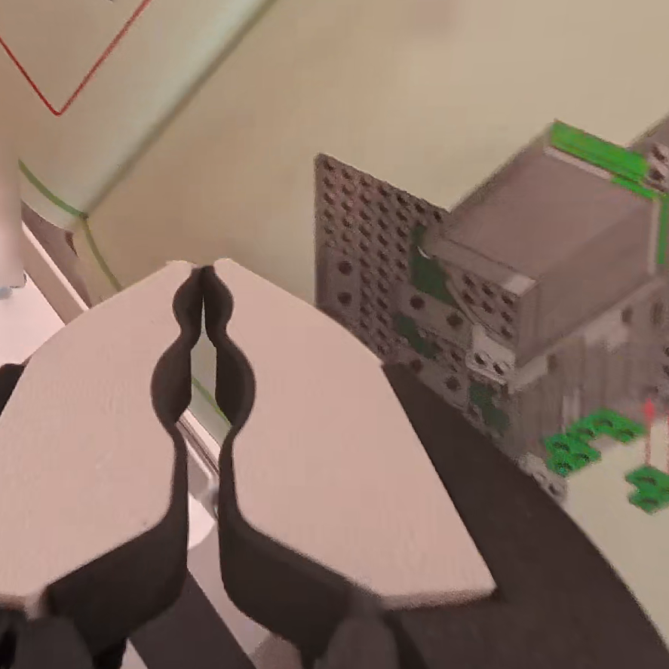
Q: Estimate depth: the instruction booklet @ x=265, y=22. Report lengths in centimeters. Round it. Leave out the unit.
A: 16
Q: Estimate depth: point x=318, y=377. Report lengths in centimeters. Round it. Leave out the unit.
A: 10
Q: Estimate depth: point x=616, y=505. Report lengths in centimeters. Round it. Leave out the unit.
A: 17
